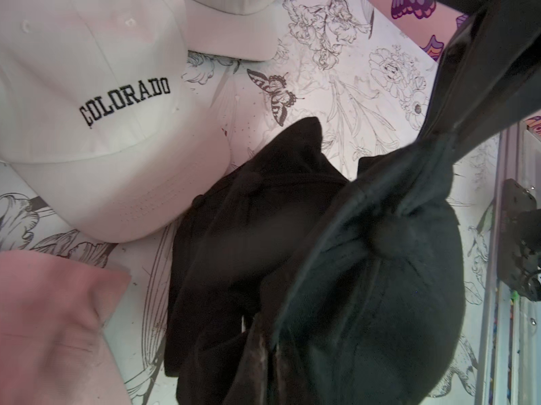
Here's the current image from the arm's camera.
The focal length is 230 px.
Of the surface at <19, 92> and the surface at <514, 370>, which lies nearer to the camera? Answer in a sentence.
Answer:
That would be the surface at <19, 92>.
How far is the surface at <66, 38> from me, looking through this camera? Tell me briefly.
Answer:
About 15.7 cm.
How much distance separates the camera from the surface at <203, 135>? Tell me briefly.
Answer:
Close to 26.2 cm.
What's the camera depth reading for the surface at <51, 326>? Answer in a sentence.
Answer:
I'd say 14.8 cm.
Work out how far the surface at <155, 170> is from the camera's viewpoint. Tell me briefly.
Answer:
About 23.3 cm.
